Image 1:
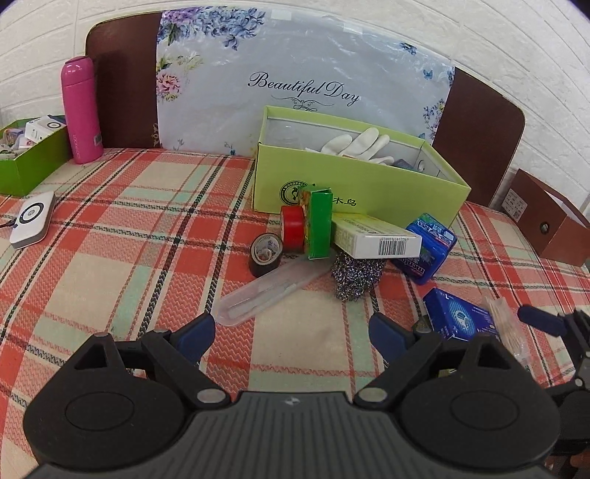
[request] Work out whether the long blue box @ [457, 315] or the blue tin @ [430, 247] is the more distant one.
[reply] The blue tin, I'd say.
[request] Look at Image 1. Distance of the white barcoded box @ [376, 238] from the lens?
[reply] Maybe 211mm.
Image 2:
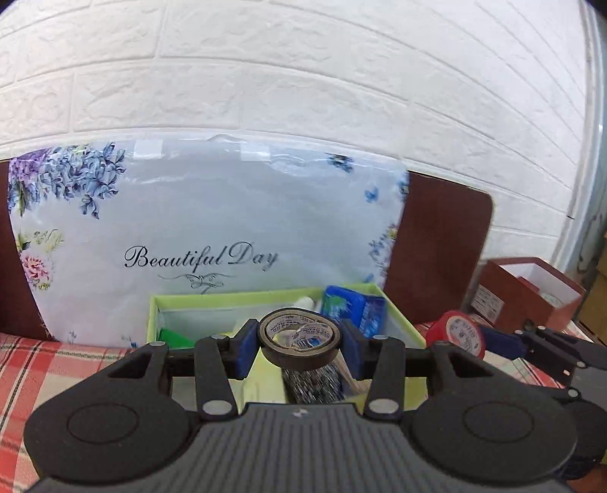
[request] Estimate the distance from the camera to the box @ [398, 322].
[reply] Its depth is about 314mm.
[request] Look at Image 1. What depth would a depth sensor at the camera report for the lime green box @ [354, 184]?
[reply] The depth is 298mm.
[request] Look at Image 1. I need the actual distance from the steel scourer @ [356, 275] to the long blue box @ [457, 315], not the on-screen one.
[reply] Looks like 103mm.
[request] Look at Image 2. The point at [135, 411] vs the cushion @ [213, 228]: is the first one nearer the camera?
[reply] Yes.
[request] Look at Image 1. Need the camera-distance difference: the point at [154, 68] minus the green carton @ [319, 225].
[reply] The point at [154, 68] sits 89mm further back.
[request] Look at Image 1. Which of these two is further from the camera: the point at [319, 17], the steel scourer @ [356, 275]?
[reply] The point at [319, 17] lies farther out.
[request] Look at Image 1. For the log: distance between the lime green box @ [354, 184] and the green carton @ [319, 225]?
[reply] Around 88mm, point to point.
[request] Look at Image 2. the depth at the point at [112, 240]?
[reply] About 250mm.
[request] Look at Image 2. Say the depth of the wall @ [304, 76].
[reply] The camera is 256mm from the wall @ [304, 76].
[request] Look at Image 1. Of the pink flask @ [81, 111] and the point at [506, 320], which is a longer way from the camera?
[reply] It would be the pink flask @ [81, 111].
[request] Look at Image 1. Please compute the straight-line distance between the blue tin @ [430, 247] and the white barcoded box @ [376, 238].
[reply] It comes to 90mm.
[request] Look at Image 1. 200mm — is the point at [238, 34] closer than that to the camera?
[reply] No.
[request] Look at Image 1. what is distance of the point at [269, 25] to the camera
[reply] 301mm from the camera.
